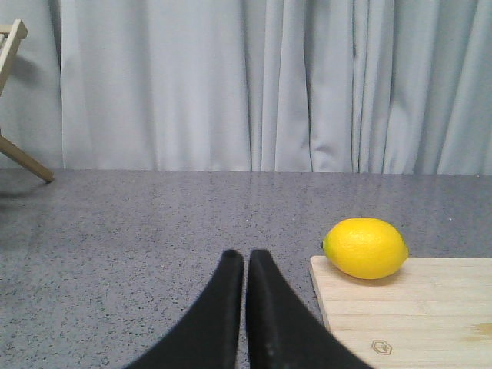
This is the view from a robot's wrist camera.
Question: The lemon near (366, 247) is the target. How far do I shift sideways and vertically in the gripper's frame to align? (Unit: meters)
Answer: Right: 0.129 m and down: 0.144 m.

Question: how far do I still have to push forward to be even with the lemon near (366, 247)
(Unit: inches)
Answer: 9.7 in.

